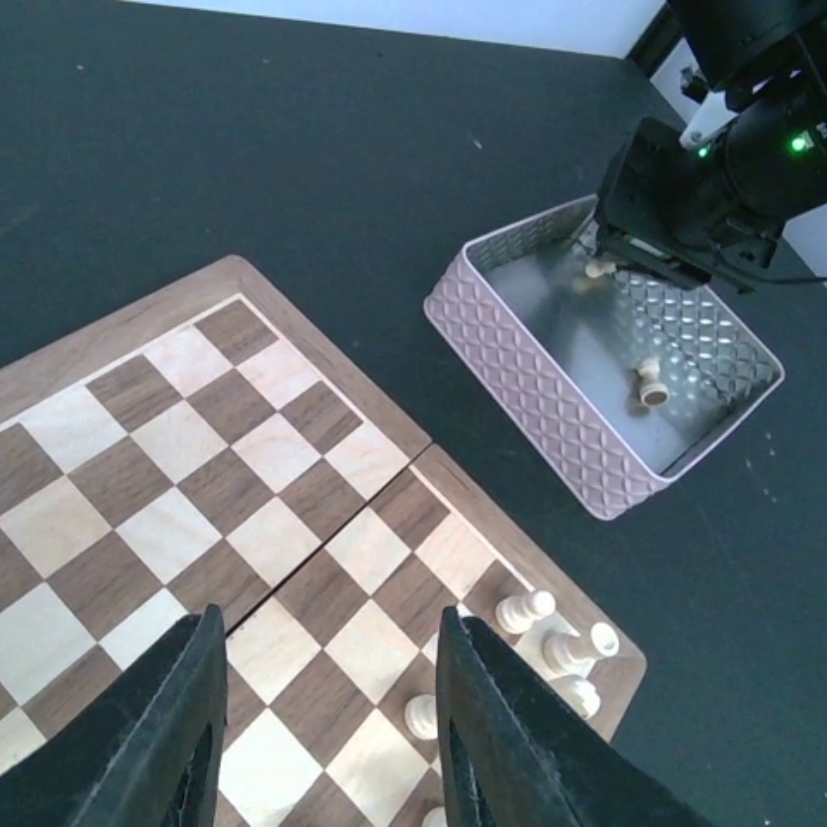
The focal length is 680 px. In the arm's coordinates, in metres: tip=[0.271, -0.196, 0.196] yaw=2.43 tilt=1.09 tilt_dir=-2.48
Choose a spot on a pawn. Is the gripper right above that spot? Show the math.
Pawn: at (517, 612)
Going straight down, the gripper lands at: (156, 788)
Error right in the picture ~ 0.136 m
Error up in the picture ~ 0.069 m
Picture right, in the arm's axes = (cos(yaw), sin(yaw)) = (cos(2.43), sin(2.43)) = (-0.757, 0.653)
Picture up, in the arm's axes = (-sin(yaw), cos(yaw)) = (-0.653, -0.757)
Move = error right * picture right + error up * picture up = 0.136 * (-0.757, 0.653) + 0.069 * (-0.653, -0.757) = (-0.148, 0.037) m
Target = tip + move = (0.271, -0.196) + (-0.148, 0.037) = (0.123, -0.159) m
Distance to move = sqrt((-0.148)**2 + 0.037**2) = 0.153 m
Lined up (within 0.02 m)? 0.153 >= 0.02, so no
